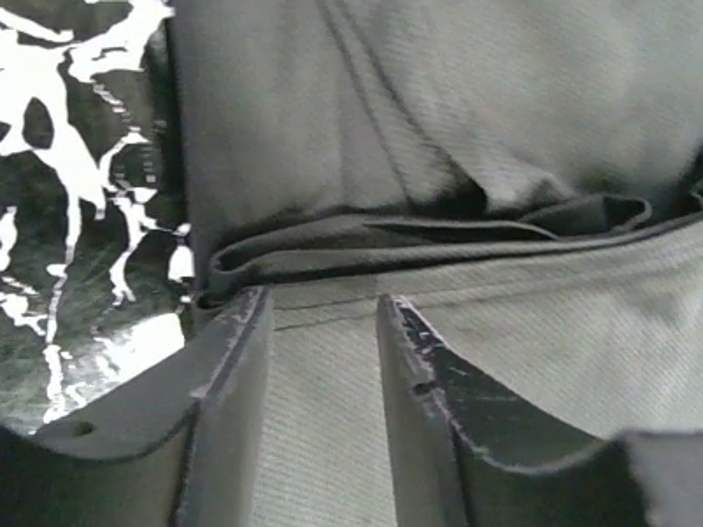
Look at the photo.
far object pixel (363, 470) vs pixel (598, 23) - Pixel (363, 470)
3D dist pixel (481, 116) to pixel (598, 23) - 38 mm
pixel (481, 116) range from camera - 161 mm
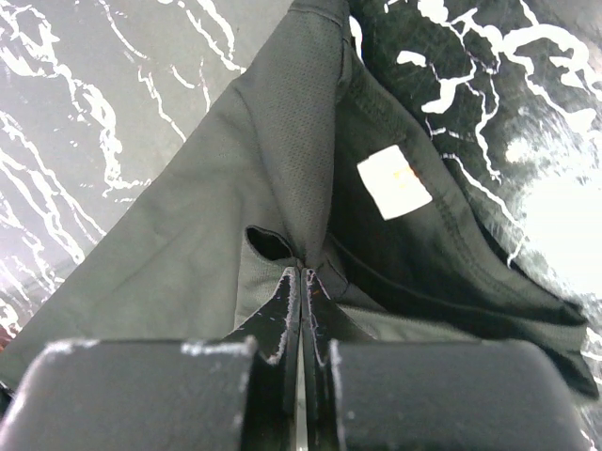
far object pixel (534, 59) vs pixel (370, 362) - Pixel (534, 59)
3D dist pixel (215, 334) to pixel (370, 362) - 258 mm
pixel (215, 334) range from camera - 275 mm
